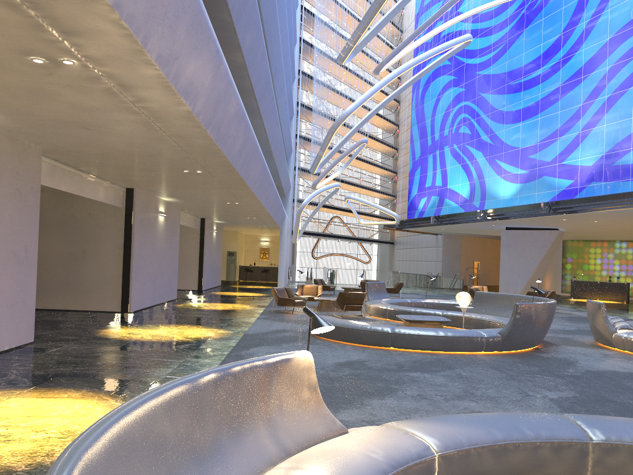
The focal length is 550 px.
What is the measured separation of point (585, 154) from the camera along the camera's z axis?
82.0 ft

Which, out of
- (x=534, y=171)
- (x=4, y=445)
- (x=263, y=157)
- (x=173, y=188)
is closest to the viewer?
(x=4, y=445)

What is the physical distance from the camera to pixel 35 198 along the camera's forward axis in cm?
953

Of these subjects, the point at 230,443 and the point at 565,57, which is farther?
the point at 565,57

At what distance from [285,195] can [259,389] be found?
1367 inches

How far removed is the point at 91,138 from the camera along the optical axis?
28.7 ft

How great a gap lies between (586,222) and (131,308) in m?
23.0

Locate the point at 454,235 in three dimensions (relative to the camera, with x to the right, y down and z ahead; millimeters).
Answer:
(11512, -1748, 45857)

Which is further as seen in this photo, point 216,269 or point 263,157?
point 216,269

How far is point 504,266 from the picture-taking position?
1299 inches

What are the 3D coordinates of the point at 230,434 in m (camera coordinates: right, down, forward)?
(-0.50, 1.03, 3.15)

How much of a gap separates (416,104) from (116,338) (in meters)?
34.4

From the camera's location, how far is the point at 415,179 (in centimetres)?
4021

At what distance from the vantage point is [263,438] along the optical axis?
339cm

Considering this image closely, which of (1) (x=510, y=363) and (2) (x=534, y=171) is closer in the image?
(1) (x=510, y=363)

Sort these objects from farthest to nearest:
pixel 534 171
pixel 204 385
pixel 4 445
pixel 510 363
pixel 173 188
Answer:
pixel 534 171 > pixel 173 188 > pixel 510 363 > pixel 4 445 > pixel 204 385

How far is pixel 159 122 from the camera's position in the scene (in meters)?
7.51

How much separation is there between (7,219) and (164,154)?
2.80m

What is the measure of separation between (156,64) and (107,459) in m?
4.23

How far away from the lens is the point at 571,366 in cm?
940

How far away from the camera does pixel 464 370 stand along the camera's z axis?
8620mm

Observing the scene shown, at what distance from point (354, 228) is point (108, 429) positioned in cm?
5072

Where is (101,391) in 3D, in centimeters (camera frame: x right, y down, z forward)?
(-255, 160, 650)
